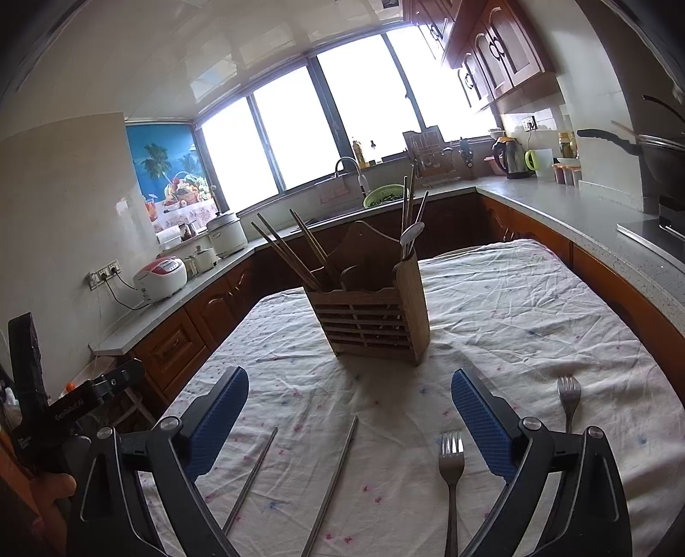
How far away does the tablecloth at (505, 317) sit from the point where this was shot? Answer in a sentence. It's 34.8 cm away.
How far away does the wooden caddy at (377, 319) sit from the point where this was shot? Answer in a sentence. It's 33.3 cm away.
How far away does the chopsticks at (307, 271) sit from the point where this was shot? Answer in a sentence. It's 36.9 cm away.
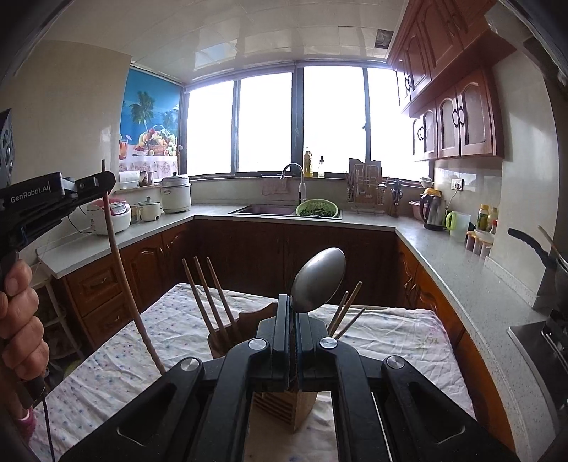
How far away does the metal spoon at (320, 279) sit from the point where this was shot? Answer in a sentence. It's 10.6 cm away.
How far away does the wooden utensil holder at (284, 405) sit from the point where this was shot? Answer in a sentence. It's 22.1 cm away.
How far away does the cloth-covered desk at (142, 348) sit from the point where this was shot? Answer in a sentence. It's 36.8 cm away.
